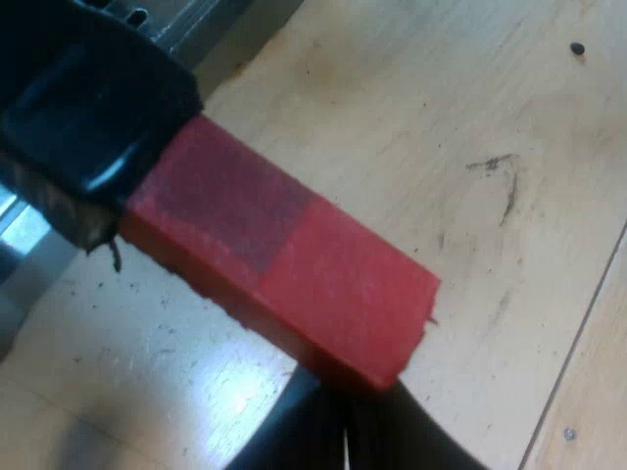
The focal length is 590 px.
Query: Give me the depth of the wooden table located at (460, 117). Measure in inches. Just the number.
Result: 14.1
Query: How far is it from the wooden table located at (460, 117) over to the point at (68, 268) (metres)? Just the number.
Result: 0.235
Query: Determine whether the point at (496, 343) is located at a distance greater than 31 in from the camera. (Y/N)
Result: N
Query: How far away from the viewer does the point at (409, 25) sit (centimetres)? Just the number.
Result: 36.9
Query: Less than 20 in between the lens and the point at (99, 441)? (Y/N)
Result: Y
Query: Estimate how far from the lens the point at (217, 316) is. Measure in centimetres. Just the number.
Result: 28.2
